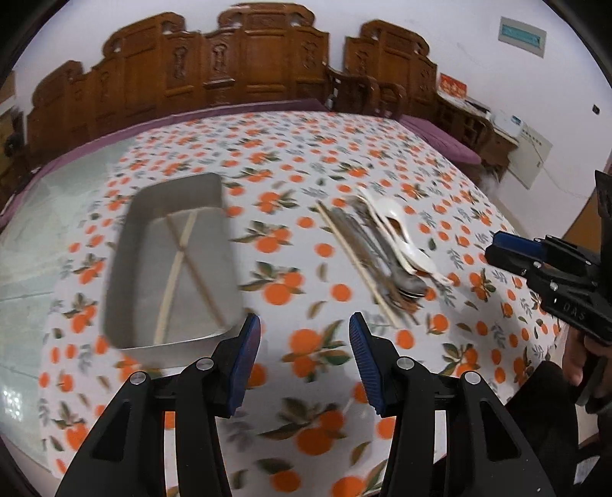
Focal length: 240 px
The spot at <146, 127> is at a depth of 81.6 cm.
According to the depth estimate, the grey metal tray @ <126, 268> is 19.3 cm from the camera.
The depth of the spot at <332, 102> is 98.7 cm.
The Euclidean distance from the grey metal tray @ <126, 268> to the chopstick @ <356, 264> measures 25.1 cm.
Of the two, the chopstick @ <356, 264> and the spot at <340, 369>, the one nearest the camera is the spot at <340, 369>.
